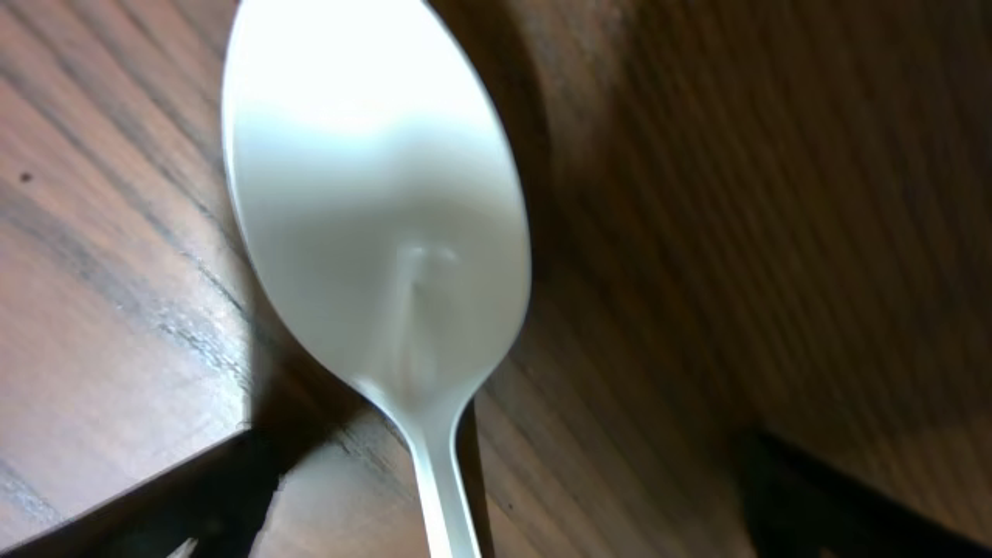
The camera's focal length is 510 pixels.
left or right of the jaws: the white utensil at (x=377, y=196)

left

